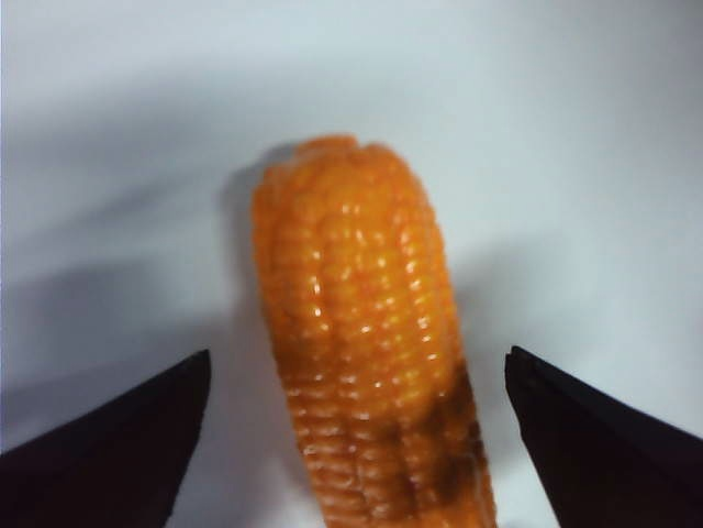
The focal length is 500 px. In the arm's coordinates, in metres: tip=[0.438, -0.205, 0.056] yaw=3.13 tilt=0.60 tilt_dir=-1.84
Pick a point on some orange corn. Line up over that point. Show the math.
Orange corn: at (361, 364)
Going straight down, the gripper lands at: (359, 365)
Error right in the picture: about -0.002 m
Error up in the picture: about 0.000 m
Picture right, in the arm's axes = (cos(yaw), sin(yaw)) = (cos(3.13), sin(3.13)) = (-1.000, 0.012)
Picture up, in the arm's axes = (-sin(yaw), cos(yaw)) = (-0.012, -1.000)
Move = error right * picture right + error up * picture up = -0.002 * (-1.000, 0.012) + 0.000 * (-0.012, -1.000) = (0.002, 0.000) m
New position = tip + move = (0.438, -0.205) + (0.002, 0.000) = (0.440, -0.205) m
Distance to move = sqrt(0.002^2 + 0.000^2) = 0.002 m
Lined up to begin with (within 0.02 m)? 0.002 < 0.02, so yes
